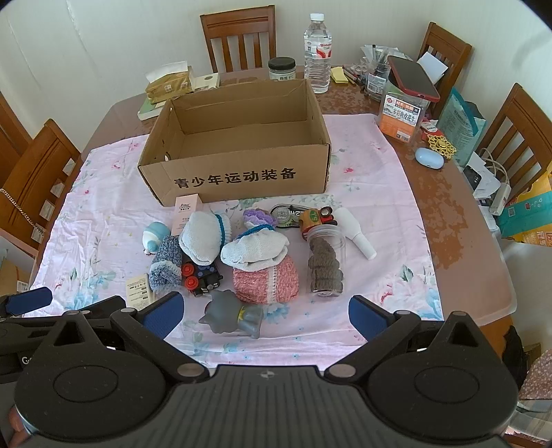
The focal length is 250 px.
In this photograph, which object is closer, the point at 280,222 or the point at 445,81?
the point at 280,222

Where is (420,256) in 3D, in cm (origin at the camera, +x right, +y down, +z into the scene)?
(23.3, 3.0, 34.1)

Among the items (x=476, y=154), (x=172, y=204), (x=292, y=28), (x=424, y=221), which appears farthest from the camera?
(x=292, y=28)

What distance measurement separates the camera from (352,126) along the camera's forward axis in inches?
19.72

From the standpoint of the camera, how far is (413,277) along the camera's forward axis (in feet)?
1.071

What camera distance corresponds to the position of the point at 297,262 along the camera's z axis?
360 millimetres

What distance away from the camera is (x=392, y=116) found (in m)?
0.430

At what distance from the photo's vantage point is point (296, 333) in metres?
0.310

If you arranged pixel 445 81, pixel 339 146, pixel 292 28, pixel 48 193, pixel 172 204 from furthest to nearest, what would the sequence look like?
pixel 292 28 → pixel 445 81 → pixel 48 193 → pixel 339 146 → pixel 172 204

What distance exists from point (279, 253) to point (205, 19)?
4.390ft

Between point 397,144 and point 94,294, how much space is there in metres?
0.647

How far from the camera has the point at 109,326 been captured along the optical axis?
0.079 m

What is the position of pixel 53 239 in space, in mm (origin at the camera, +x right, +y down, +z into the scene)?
(-482, 7, 432)

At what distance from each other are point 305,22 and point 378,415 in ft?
4.996

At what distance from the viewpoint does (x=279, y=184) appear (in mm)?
396

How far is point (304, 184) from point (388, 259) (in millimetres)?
173

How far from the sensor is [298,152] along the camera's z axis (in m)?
0.336

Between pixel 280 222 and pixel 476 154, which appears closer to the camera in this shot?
pixel 280 222

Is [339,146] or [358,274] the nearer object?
[358,274]

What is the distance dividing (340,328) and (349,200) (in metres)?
0.208

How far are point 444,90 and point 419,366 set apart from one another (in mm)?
1469

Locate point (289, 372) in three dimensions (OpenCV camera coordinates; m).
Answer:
(0.005, 0.033, 0.056)

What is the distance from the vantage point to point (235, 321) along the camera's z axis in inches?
11.49
